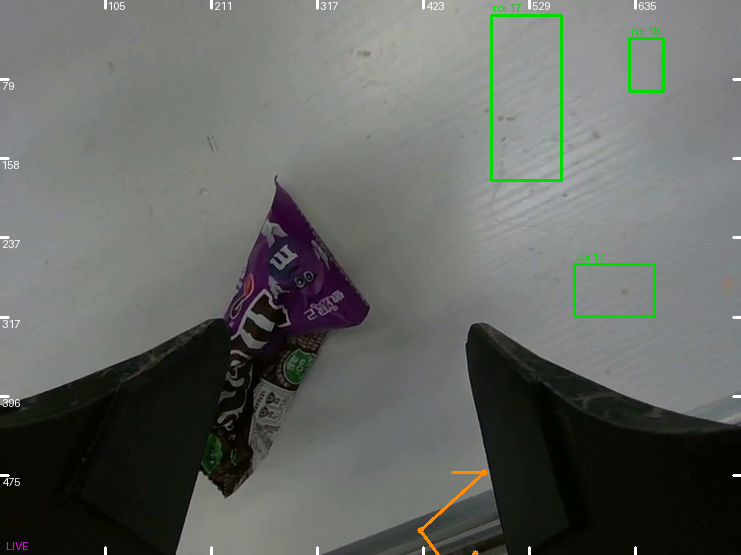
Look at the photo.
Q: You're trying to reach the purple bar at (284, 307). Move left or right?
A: left
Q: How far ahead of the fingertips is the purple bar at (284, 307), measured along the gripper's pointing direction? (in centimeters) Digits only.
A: 1.7
